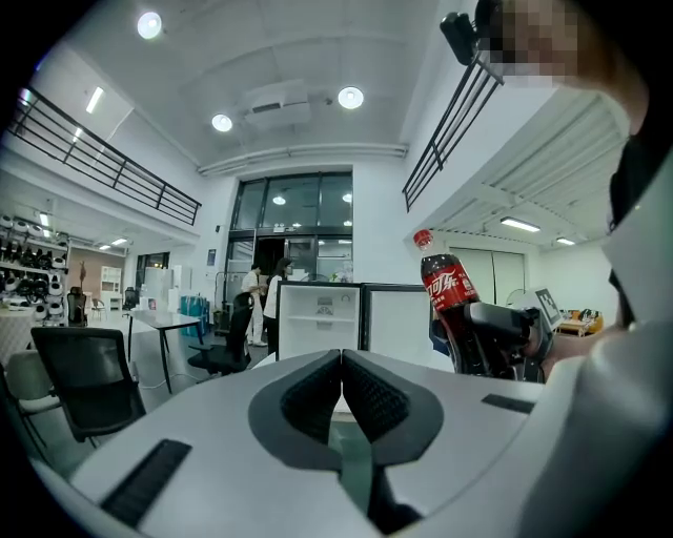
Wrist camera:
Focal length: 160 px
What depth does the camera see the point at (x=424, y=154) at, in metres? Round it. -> I'd estimate 2.4m.
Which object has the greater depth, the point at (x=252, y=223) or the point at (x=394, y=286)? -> the point at (x=252, y=223)
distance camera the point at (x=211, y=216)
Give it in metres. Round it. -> Estimated at 3.9m.
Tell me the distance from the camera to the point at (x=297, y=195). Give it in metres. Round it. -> Estimated at 4.3m.
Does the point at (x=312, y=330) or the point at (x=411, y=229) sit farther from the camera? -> Probably the point at (x=411, y=229).
